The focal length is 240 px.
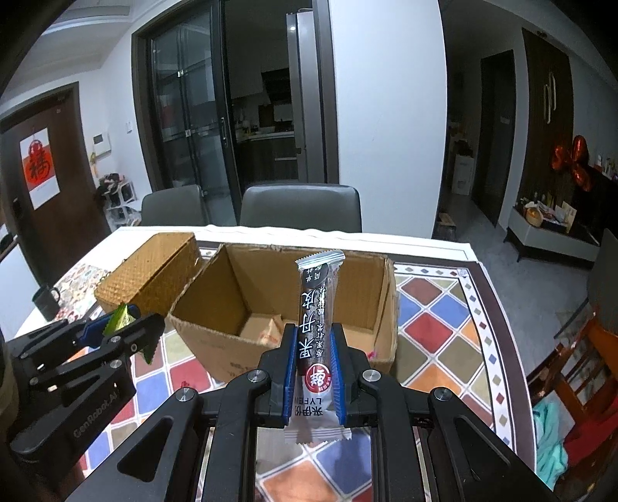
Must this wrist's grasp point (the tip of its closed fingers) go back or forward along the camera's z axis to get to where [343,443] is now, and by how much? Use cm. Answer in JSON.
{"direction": "forward", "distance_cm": 10.0}

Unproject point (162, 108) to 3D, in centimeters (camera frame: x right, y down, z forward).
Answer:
(-116.7, -122.7, 127.4)

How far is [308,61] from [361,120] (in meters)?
0.524

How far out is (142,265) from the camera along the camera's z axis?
0.412m

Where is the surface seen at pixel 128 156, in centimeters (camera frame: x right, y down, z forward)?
(-159.5, -95.2, 144.2)

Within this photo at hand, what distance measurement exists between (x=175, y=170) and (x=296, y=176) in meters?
1.943

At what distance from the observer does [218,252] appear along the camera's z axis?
0.311 meters

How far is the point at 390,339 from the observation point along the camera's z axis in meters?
0.195

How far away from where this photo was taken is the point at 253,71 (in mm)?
2500

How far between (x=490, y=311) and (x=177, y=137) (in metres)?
2.042

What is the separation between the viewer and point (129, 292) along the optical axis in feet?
1.121

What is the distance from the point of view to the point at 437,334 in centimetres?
34.7

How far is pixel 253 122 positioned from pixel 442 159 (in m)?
3.164

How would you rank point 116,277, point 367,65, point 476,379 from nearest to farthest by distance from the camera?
point 476,379
point 116,277
point 367,65

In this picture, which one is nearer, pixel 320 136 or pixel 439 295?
pixel 439 295

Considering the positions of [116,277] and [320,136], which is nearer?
[116,277]

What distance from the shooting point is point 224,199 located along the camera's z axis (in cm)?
170.0

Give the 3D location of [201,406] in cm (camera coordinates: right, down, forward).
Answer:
(-3.6, 4.6, 6.2)

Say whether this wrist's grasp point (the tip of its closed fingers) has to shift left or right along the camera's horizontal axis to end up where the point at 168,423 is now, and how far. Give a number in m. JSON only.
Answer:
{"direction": "left", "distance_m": 0.044}

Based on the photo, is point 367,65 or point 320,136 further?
point 320,136

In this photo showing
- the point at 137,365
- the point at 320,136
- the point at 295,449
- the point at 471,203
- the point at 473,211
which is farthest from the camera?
the point at 471,203

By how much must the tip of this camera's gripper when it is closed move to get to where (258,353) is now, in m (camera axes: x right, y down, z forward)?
(-0.050, 0.043, 0.072)

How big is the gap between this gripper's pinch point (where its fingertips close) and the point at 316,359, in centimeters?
2.9

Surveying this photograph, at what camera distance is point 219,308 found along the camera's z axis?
12.70 inches

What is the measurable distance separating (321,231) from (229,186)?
117.7cm

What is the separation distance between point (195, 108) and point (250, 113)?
222.5 centimetres

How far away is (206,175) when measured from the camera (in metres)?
1.594
